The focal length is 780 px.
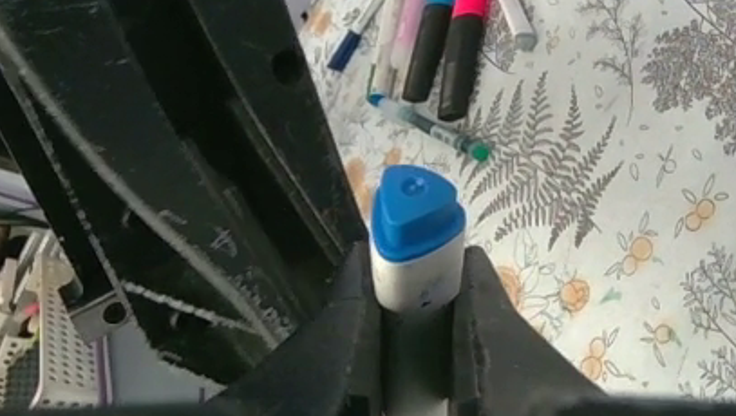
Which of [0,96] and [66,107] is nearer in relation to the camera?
[66,107]

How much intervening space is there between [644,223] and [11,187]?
77.8cm

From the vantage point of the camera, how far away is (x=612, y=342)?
362 millimetres

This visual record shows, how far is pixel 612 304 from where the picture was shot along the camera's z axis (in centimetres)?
36.8

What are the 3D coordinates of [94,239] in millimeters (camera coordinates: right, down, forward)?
(-61, 7, 183)

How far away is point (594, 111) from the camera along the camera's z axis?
417 millimetres

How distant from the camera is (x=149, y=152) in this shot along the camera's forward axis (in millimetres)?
159

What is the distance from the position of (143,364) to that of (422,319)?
2.711 feet

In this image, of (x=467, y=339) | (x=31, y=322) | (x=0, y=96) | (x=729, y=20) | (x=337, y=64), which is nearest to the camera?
(x=467, y=339)

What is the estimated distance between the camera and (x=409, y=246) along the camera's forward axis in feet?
0.34

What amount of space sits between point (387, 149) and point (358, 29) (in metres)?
0.15

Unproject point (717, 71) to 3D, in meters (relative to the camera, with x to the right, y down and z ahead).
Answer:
(0.166, -0.065, 0.356)

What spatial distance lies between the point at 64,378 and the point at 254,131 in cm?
81.2

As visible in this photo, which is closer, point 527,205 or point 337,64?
point 527,205

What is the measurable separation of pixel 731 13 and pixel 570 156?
0.363ft

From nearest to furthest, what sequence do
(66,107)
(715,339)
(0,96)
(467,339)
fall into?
(467,339)
(66,107)
(0,96)
(715,339)

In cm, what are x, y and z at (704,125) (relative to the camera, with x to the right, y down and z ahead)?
(15.8, -3.8, 35.4)

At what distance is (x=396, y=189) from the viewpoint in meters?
0.11

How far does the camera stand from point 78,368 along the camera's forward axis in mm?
920

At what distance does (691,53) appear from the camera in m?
0.37

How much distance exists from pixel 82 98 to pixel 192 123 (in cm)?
3.1

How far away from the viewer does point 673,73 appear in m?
0.38

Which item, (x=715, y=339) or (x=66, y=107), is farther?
(x=715, y=339)
